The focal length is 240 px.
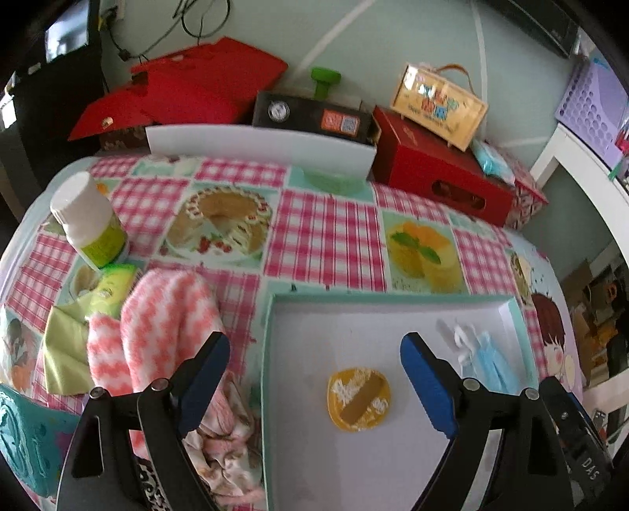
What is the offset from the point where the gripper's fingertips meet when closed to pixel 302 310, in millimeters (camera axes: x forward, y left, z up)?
(69, 9, 1)

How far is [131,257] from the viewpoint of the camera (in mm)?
206

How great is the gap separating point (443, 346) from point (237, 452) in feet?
0.67

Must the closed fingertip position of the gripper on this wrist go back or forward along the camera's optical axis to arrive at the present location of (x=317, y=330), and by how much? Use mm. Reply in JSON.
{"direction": "forward", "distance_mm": 67}

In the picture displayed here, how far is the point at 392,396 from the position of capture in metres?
0.18

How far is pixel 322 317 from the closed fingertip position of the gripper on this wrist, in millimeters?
74

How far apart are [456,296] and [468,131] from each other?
15.72 inches

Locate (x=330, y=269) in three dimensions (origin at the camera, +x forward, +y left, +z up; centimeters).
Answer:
(23.7, -1.7, 0.1)

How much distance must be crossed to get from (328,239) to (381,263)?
0.206ft

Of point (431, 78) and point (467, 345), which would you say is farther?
point (431, 78)

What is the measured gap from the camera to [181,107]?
0.931 feet

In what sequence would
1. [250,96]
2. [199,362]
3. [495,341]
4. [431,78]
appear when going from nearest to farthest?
1. [199,362]
2. [495,341]
3. [250,96]
4. [431,78]

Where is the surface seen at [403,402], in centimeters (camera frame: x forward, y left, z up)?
(17.3, -7.7, -11.3)

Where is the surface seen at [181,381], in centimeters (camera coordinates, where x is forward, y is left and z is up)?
(6.9, 4.6, -3.9)

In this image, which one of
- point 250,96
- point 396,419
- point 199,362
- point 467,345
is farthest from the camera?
point 250,96

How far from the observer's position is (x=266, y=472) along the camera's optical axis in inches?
4.24

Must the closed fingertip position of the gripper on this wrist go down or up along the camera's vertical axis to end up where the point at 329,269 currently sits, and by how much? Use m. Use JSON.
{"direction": "up", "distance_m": 0.035}

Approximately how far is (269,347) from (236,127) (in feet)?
1.06

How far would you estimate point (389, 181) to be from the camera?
1.299 feet

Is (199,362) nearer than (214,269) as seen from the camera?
Yes

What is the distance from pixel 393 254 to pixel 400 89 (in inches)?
16.88

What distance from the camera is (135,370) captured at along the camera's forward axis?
106mm

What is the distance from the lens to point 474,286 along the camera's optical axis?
26.4cm

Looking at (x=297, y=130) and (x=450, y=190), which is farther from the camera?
(x=450, y=190)

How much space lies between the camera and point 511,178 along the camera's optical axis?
1.262 feet

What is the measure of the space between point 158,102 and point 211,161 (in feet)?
0.59

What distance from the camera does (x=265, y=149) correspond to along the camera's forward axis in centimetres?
33.9
